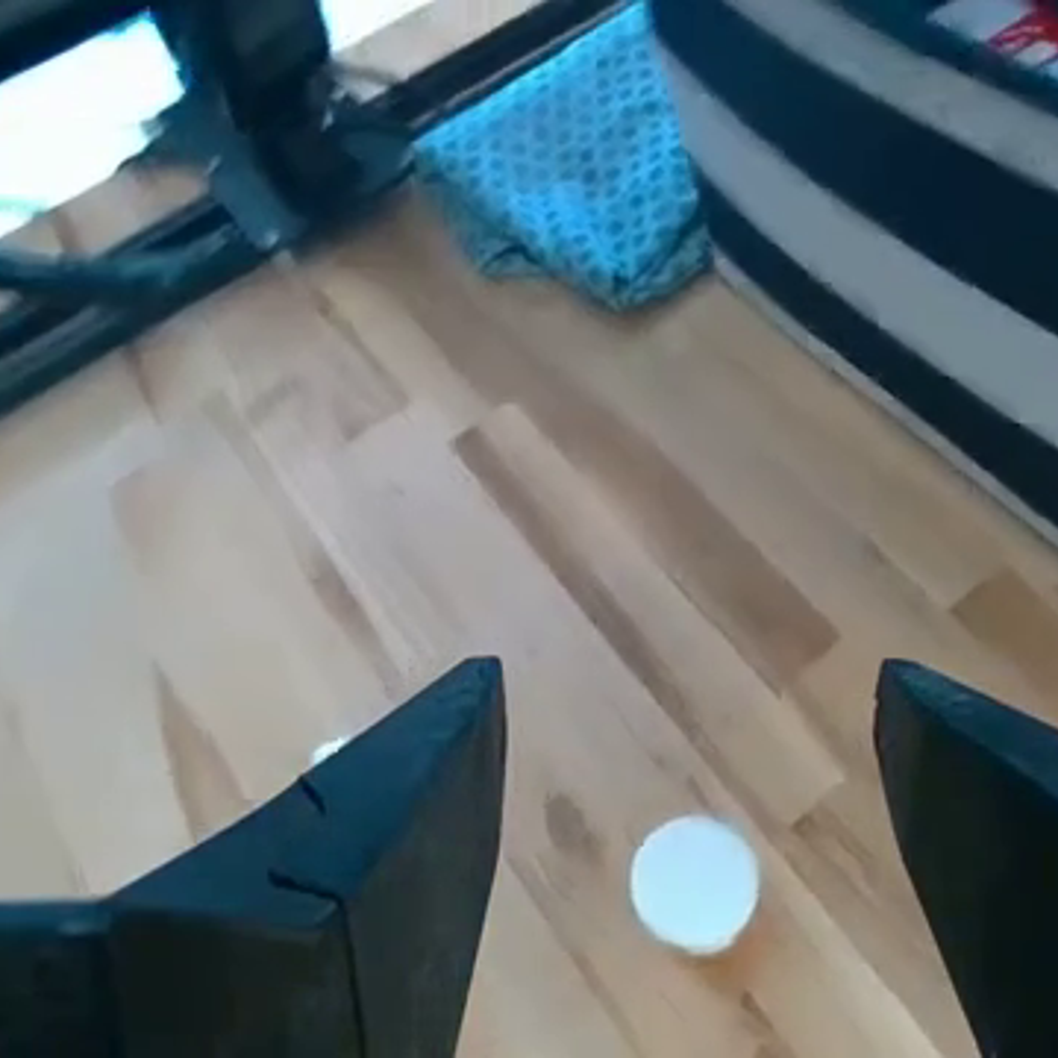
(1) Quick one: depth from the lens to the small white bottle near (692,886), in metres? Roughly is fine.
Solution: 0.34
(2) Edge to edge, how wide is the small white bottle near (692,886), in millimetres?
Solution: 46
